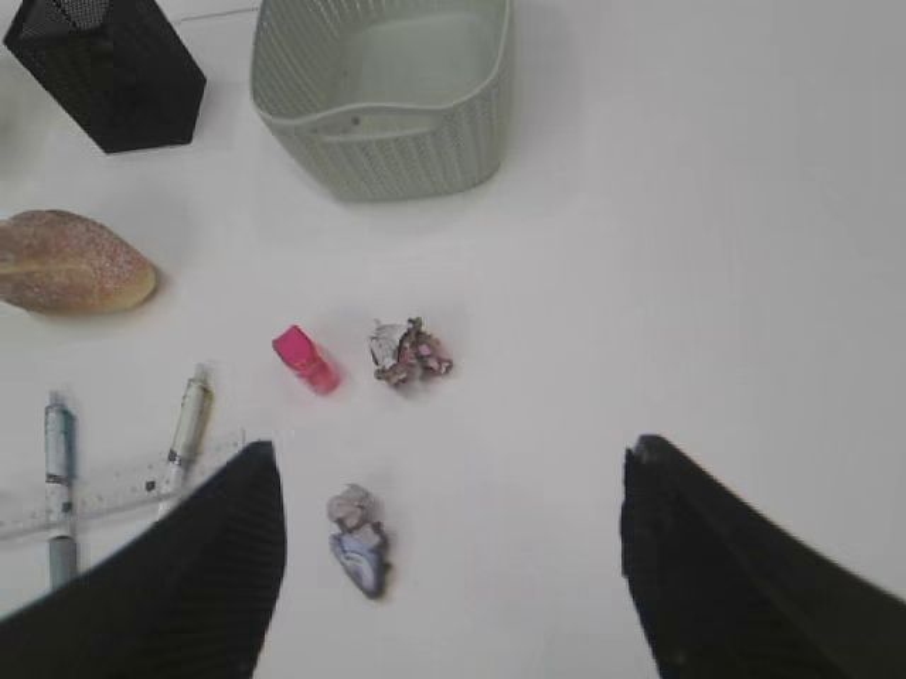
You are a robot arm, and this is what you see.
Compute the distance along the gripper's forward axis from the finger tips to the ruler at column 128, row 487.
roughly 21.7 centimeters
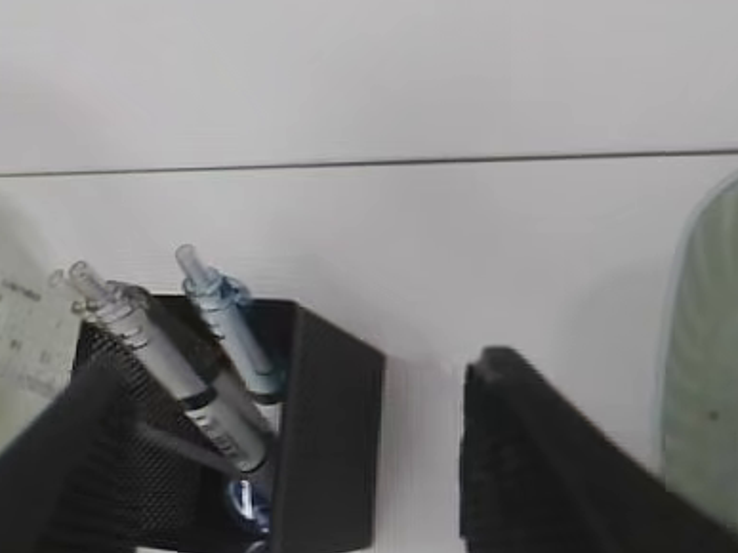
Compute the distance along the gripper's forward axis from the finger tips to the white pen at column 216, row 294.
roughly 12.5 centimeters
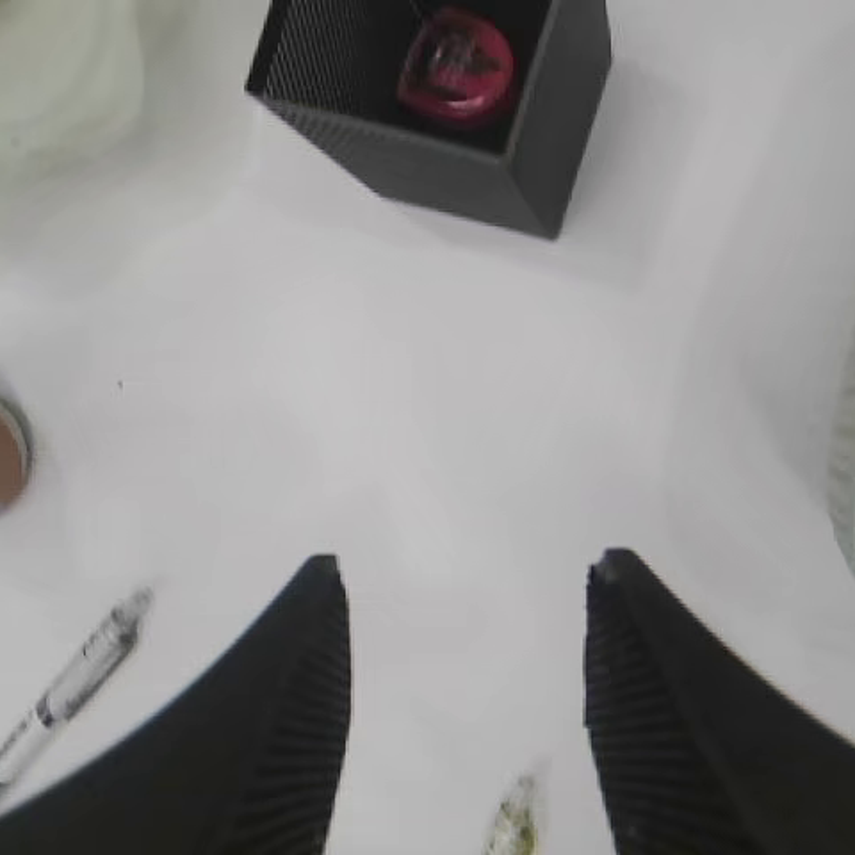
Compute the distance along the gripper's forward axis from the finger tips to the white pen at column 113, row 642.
roughly 16.9 centimeters
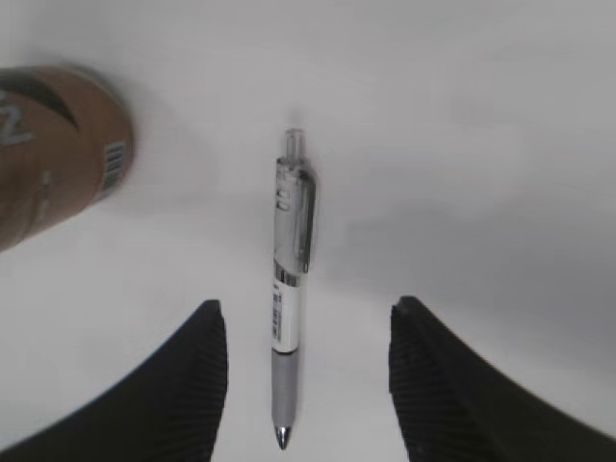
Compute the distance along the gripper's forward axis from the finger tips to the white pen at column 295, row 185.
roughly 7.1 centimeters
